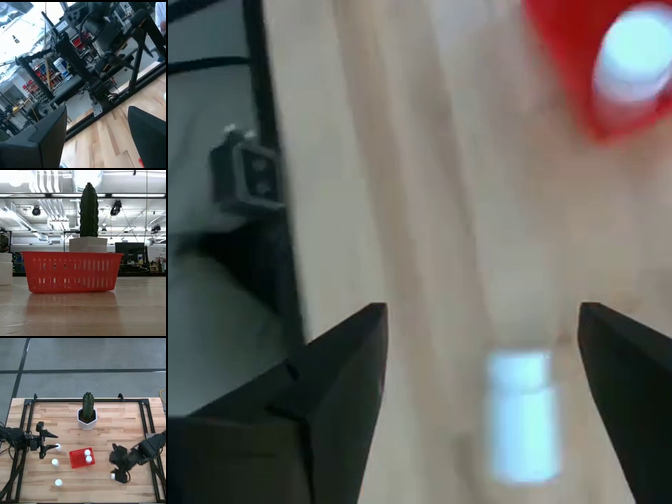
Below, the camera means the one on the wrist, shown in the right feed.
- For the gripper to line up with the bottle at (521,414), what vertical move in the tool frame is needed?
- Down: 12.6 cm
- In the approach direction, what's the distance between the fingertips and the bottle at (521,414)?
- 11.7 cm
